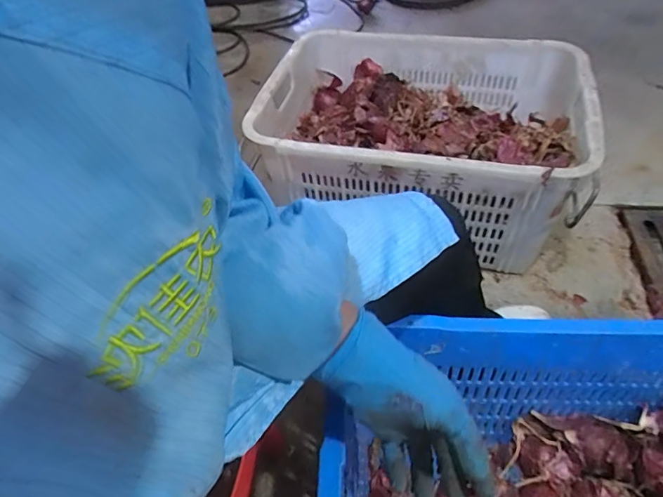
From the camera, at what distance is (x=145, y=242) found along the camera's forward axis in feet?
0.570

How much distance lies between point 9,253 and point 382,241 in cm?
31.7

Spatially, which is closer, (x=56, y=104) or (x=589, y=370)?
(x=56, y=104)

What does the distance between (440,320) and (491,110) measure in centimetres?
57.7

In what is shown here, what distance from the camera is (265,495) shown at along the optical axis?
26.41 inches

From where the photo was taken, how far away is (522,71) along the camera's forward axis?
0.876 meters

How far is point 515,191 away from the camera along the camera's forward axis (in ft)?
2.289

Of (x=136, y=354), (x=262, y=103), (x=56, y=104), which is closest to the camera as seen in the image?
(x=56, y=104)

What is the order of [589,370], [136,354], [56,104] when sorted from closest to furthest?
[56,104]
[136,354]
[589,370]

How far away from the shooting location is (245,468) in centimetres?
60.6

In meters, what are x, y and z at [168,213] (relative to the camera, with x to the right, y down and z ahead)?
(-0.062, -0.013, 0.176)

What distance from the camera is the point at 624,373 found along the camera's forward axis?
550mm

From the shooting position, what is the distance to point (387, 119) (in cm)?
80.4

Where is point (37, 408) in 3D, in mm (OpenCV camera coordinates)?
(-97, 53, 152)

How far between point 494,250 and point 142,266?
0.753m

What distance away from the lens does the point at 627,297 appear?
0.841m

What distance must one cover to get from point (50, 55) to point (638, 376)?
0.651 metres

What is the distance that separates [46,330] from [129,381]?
4.1 cm

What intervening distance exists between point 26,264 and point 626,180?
1.090m

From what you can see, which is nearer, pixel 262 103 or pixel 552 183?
pixel 552 183

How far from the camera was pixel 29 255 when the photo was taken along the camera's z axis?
148 mm

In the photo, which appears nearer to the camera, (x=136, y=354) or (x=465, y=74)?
(x=136, y=354)

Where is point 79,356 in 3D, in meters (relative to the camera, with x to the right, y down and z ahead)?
(-0.090, 0.039, 0.166)
